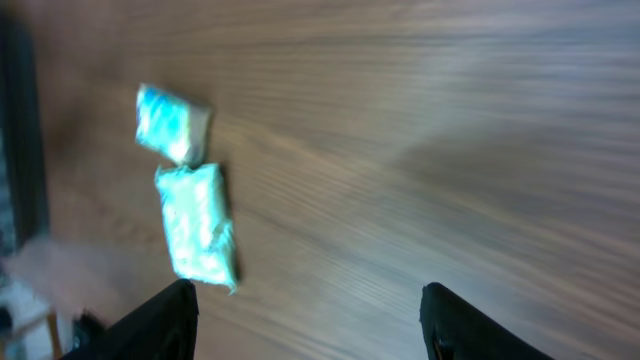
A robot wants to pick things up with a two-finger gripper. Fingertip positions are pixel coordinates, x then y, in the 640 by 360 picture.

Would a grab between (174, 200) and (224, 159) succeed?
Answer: Yes

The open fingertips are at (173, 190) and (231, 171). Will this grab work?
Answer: Yes

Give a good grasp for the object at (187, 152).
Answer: [[167, 167], [231, 171]]

